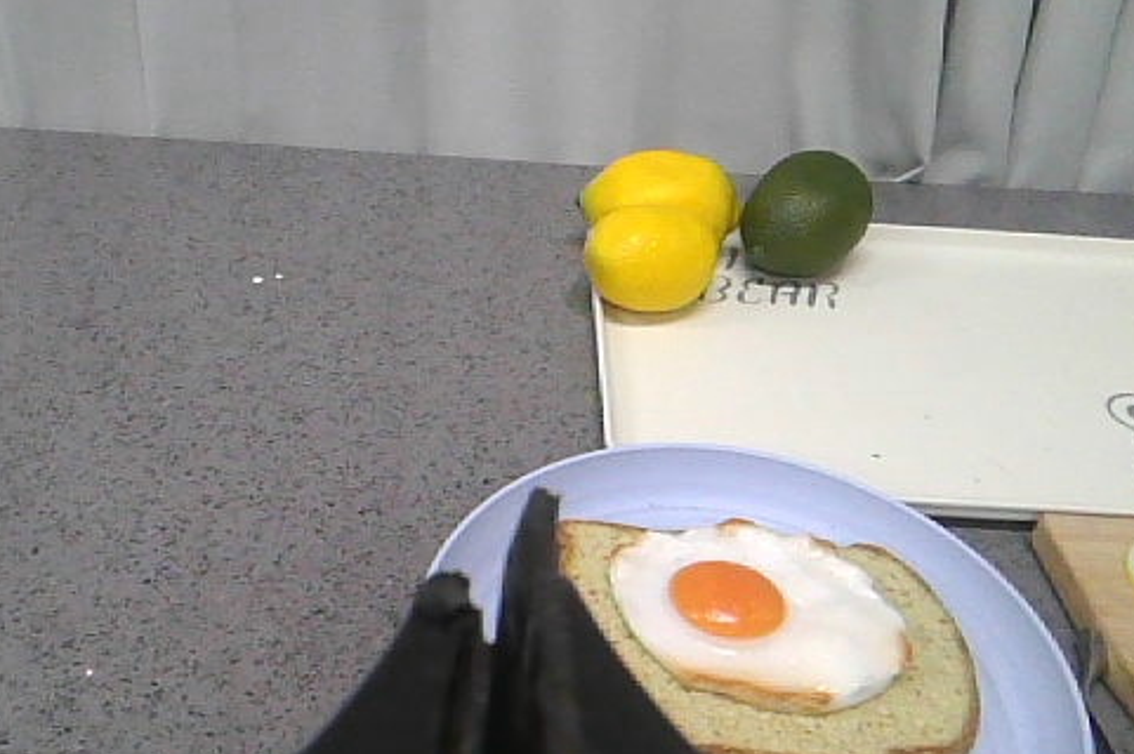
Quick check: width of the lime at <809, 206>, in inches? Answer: It measures about 2.5 inches.
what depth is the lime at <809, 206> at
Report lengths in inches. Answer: 24.9 inches from the camera.
